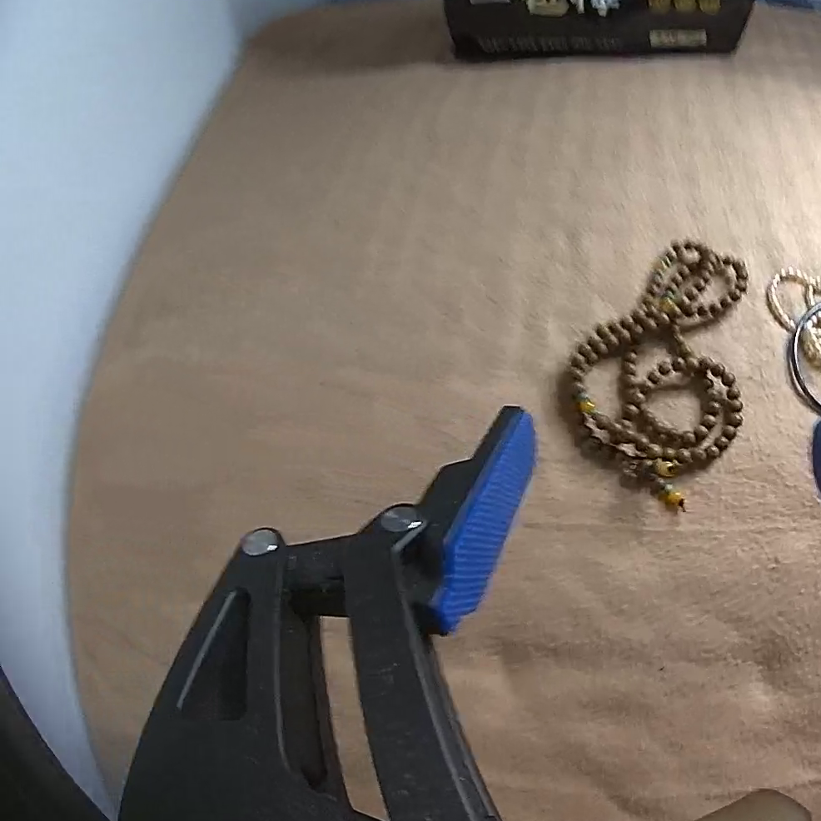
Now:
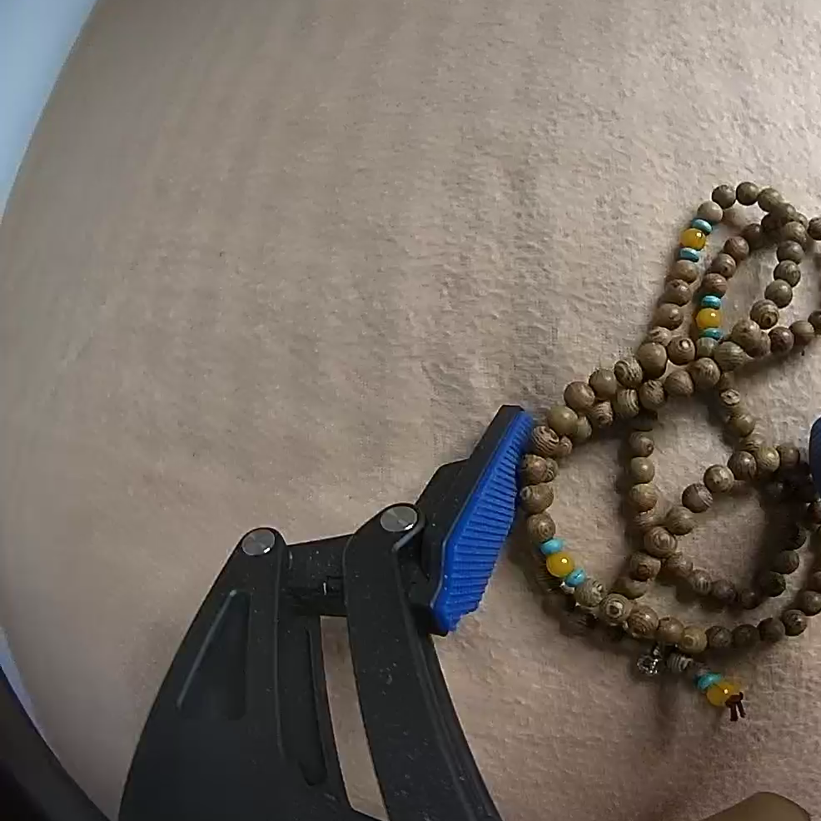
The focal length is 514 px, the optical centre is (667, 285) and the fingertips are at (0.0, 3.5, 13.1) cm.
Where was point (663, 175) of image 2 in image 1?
[647, 237]
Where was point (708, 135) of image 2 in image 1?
[671, 216]
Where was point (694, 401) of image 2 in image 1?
[660, 339]
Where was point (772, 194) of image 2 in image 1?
[703, 245]
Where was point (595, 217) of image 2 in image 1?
[612, 256]
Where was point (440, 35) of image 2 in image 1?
[521, 157]
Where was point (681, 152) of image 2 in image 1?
[657, 225]
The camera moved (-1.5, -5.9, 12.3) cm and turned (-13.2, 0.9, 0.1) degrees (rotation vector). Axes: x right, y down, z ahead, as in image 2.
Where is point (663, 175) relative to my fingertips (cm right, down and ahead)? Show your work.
Match in image 1: (647, 237)
Lens distortion: small
Without the rotation = (647, 237) rotated by (13.2, -0.9, -0.1) degrees = (637, 113)
Shift in y = 113 - 175 = -62 px
Pixels from centre = 113 - 285 = -172 px
Depth = (focal length × move down - pixels from centre × move ahead) / shift = (514 × (-5.9) - (-172) × 12.3) / (-62) = (-3032.6 - (-2115.6)) / (-62) = -917 / (-62) = 14.8 cm
Right of the camera = (x - centre x) × depth / focal length = (663 - 667) × 14.8 / 514 = -0.1 cm
Down from the camera = (y - centre y) × depth / focal length = (175 - 285) × 14.8 / 514 = -3.2 cm
Offset = (right, down, depth) - fingertips = (-0.1, -3.2, 14.8) - (0.0, 3.5, 13.1) = (-0.1, -6.7, 1.7) cm
Between the fingers? no
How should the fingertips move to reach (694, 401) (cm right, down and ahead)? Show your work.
Match in image 1: (660, 339)
Lens distortion: small
Without the rotation = (660, 339) rotated by (13.2, -0.9, -0.1) degrees = (652, 220)
Shift in y = 220 - 401 = -181 px
Pixels from centre = 220 - 285 = -65 px
Depth = (focal length × move down - pixels from centre × move ahead) / shift = (514 × (-5.9) - (-65) × 12.3) / (-181) = (-3032.6 - (-799.5)) / (-181) = -2233.1 / (-181) = 12.3 cm
Right of the camera = (x - centre x) × depth / focal length = (694 - 667) × 12.3 / 514 = 0.6 cm
Down from the camera = (y - centre y) × depth / focal length = (401 - 285) × 12.3 / 514 = 2.8 cm
Offset = (right, down, depth) - fingertips = (0.6, 2.8, 12.3) - (0.0, 3.5, 13.1) = (0.6, -0.7, -0.8) cm
Between the fingers? yes
